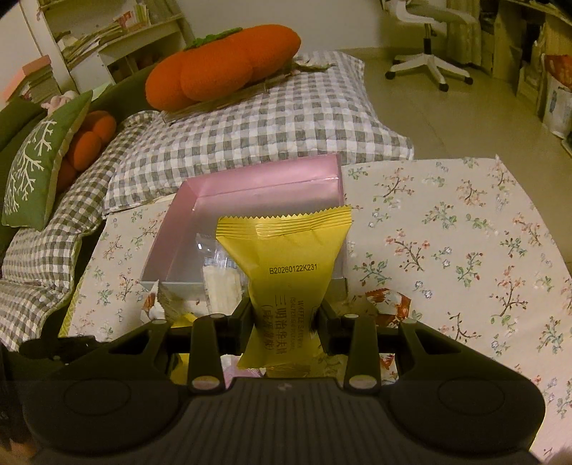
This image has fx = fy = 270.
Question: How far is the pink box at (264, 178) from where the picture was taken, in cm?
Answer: Around 40.2 cm.

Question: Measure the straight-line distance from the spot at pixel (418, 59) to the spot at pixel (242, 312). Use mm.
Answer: Around 1813 mm.

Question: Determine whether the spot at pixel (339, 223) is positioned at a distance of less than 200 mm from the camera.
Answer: Yes.

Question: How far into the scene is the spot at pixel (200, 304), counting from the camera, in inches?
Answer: Around 12.4 in.

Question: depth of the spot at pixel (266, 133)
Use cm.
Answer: Around 40.5 cm.

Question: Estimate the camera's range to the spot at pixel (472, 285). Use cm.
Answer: Around 24.0 cm.

